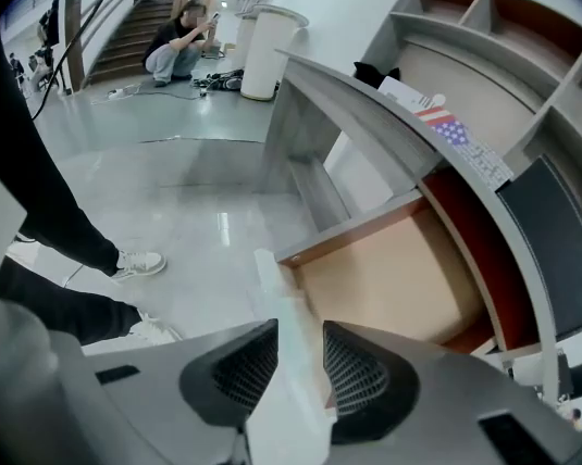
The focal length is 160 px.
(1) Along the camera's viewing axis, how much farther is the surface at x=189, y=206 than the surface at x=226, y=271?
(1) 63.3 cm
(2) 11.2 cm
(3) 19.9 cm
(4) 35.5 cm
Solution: 2
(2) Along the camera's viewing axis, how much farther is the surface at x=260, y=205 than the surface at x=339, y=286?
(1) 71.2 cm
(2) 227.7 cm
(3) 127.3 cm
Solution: 1
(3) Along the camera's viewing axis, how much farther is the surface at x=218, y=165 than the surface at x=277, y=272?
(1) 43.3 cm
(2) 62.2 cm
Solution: 2
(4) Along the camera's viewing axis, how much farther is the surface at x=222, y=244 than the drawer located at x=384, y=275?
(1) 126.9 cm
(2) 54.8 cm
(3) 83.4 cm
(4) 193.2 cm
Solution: 2
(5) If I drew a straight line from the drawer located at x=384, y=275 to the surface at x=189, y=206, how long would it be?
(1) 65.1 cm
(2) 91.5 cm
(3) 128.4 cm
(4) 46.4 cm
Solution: 2
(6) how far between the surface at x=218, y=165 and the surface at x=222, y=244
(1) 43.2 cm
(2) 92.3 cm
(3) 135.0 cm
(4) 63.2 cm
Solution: 1
